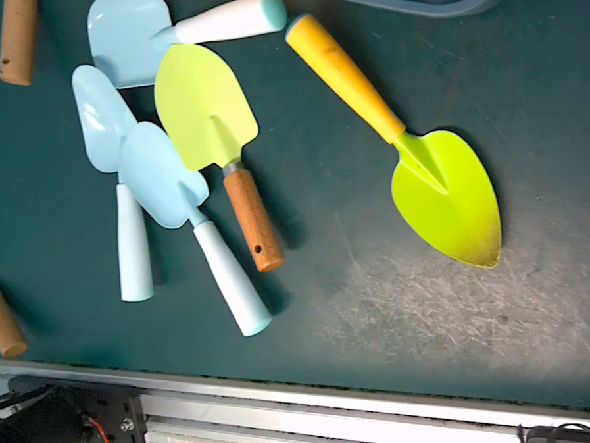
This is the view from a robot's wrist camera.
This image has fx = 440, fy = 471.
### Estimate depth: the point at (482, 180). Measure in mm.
~291 mm

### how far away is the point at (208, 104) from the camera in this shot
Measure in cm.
~40.9 cm

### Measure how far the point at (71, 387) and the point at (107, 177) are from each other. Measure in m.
~0.236 m

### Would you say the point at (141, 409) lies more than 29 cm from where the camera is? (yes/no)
Yes

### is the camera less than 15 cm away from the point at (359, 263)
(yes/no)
No

